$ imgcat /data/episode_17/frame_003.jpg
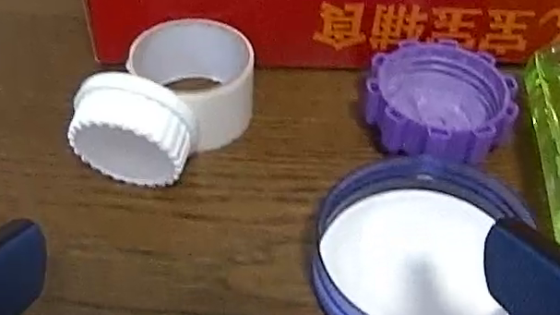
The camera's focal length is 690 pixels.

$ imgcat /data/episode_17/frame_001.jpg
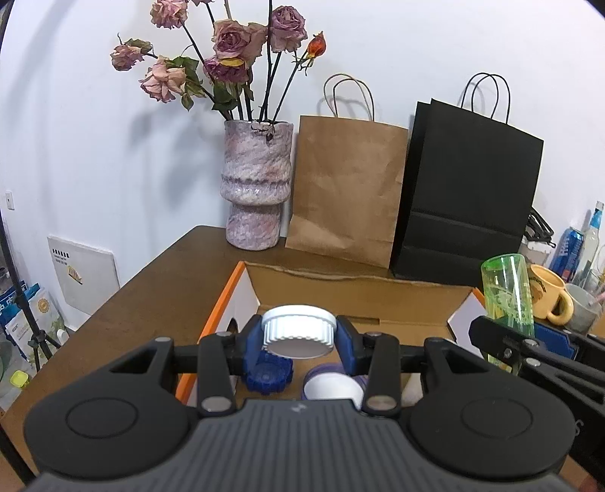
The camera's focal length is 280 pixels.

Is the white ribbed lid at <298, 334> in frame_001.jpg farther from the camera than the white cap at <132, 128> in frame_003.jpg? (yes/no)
no
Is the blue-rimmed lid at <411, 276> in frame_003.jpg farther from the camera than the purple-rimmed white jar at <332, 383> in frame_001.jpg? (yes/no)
no
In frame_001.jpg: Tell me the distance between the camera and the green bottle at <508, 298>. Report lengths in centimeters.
13.0 cm
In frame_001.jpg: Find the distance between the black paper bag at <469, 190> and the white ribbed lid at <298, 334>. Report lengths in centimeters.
45.5 cm
